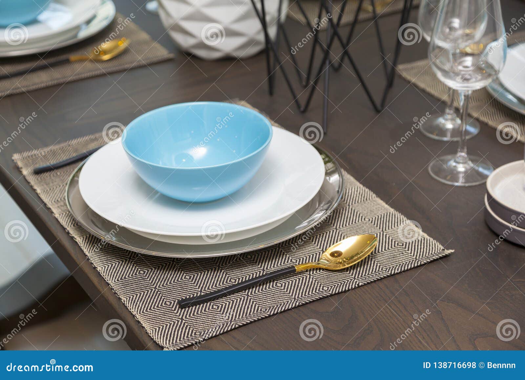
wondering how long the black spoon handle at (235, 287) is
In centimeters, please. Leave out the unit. 11.8
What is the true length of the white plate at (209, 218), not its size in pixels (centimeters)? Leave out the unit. 24.7
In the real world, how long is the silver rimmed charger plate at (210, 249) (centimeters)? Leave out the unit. 26.0
